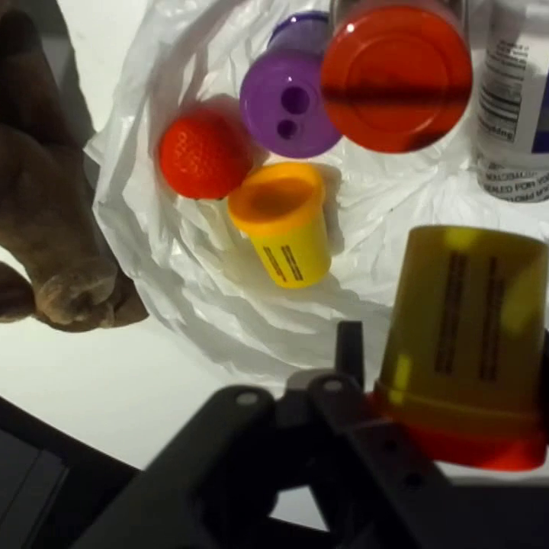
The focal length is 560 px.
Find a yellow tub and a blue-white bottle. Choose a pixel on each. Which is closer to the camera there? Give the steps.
Yellow tub: pixel (466, 306), depth ~ 13.9 cm
Blue-white bottle: pixel (545, 91), depth ~ 21.6 cm
Depths: 13.9 < 21.6
Closer: yellow tub
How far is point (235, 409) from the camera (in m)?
0.113
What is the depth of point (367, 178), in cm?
29.8
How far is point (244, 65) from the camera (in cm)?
26.7
